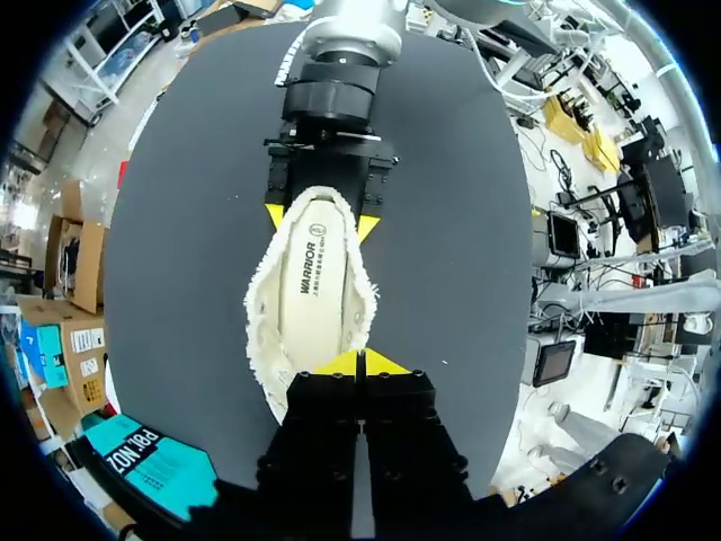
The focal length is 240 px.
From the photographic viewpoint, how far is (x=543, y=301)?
911 mm

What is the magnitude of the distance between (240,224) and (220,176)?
0.079 meters

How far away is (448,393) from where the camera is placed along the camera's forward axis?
10.16 inches

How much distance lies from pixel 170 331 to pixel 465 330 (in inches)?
15.05

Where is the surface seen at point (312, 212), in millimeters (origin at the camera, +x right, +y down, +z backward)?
(-49, -52, -228)

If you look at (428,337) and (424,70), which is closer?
(428,337)

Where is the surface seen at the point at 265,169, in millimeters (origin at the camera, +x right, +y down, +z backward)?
(-120, -118, -261)

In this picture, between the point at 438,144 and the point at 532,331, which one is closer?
the point at 438,144

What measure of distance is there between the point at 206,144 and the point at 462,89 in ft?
1.397

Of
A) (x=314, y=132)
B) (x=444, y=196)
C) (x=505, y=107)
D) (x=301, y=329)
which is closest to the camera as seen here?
(x=314, y=132)

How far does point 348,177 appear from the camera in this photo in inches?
10.64

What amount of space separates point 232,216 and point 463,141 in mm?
331

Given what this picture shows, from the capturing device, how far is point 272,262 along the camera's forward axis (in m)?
0.182

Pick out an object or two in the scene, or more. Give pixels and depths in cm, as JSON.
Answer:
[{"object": "insole", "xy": [314, 286], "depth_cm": 23.2}]

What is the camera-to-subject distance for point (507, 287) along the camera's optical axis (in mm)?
280

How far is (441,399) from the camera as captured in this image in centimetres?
25.6

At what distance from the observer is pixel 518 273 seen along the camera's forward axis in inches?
11.19

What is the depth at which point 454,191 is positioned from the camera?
0.283 m
